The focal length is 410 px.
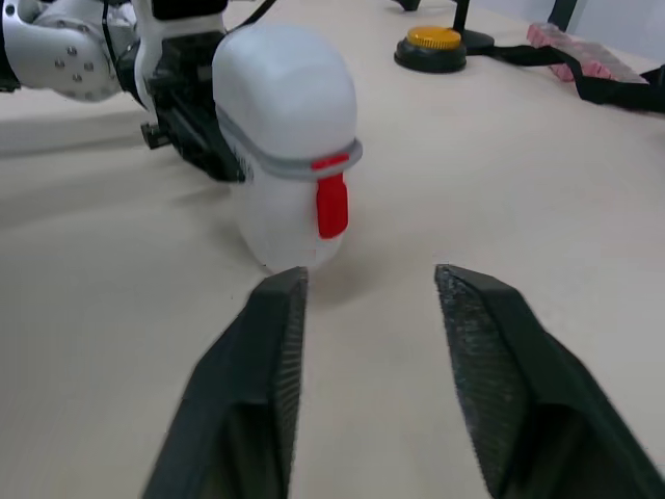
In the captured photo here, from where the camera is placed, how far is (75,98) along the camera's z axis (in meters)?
0.286

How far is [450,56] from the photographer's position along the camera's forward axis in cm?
45.8

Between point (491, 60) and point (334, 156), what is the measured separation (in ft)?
1.458

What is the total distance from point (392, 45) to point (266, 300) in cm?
55.9

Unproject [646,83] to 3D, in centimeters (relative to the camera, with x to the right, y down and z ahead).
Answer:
(30.8, -16.4, 39.6)

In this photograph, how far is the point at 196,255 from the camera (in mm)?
228

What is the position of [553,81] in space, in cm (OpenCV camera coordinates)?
(25.3, -19.5, 46.5)

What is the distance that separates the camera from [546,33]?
49.5 cm

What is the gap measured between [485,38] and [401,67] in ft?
0.470

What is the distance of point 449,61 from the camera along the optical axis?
1.505 ft

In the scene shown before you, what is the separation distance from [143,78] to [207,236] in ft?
0.324

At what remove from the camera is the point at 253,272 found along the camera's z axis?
21.9 cm

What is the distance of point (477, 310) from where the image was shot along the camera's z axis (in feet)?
0.248

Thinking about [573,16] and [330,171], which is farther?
[573,16]

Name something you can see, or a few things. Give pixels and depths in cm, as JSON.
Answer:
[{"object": "red latch", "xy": [333, 203], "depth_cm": 18.0}]

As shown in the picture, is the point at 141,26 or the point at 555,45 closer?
the point at 141,26

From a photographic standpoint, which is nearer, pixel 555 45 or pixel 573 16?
pixel 555 45

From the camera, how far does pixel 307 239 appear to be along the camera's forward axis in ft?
0.633
